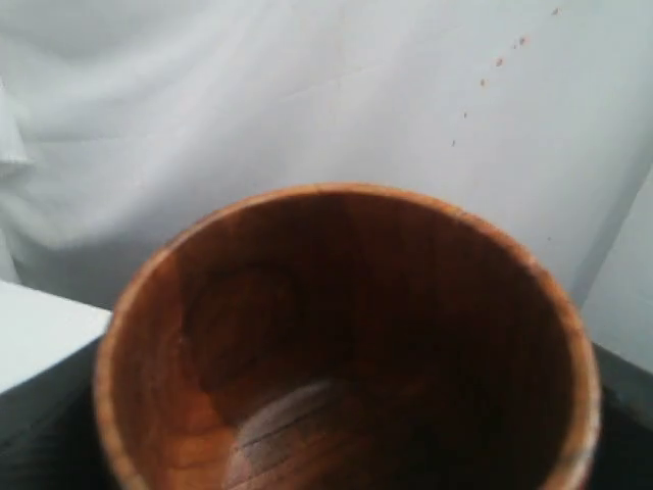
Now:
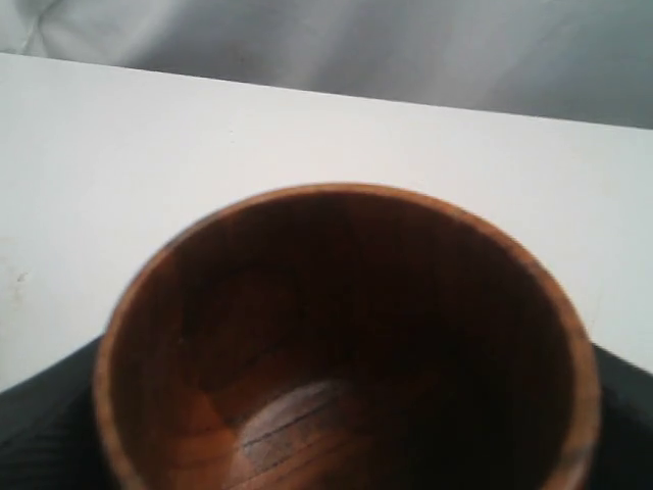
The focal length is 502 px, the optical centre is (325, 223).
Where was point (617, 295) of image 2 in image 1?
out of view
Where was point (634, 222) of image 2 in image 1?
out of view
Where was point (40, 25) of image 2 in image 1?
out of view
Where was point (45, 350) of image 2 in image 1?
out of view
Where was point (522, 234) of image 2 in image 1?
out of view
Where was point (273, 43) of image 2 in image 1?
hidden
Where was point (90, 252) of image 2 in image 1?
out of view
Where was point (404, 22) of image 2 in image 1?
hidden
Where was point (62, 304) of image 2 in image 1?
out of view
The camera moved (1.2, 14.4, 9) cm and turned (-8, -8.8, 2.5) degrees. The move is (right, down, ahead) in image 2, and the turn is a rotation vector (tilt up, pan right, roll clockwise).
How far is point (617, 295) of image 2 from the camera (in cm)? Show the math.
In image 1: out of view, so can't triangulate
Depth ≈ 19.8 cm
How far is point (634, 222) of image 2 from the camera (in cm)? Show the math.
In image 1: out of view, so can't triangulate
Depth ≈ 23.8 cm
